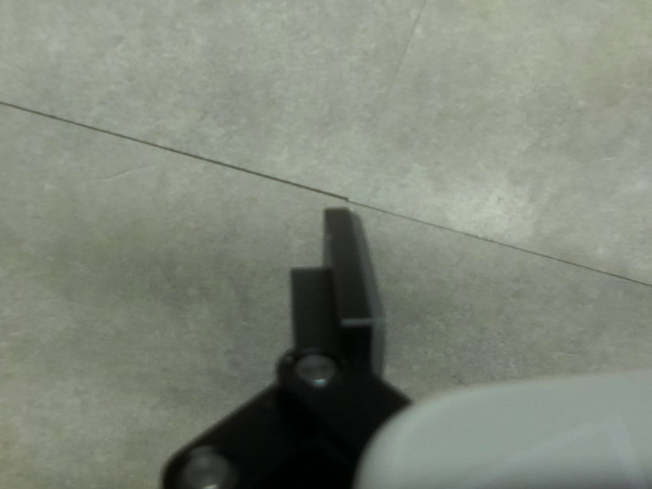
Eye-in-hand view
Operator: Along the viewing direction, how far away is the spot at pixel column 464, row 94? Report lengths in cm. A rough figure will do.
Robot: 26 centimeters
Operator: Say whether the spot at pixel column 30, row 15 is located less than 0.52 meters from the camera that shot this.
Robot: yes
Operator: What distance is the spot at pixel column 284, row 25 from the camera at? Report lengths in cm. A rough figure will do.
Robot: 24 centimeters
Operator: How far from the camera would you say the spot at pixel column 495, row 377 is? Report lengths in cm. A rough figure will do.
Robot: 33 centimeters
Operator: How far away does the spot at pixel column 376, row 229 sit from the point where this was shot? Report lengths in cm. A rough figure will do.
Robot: 29 centimeters
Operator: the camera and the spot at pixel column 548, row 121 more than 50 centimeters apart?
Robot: no
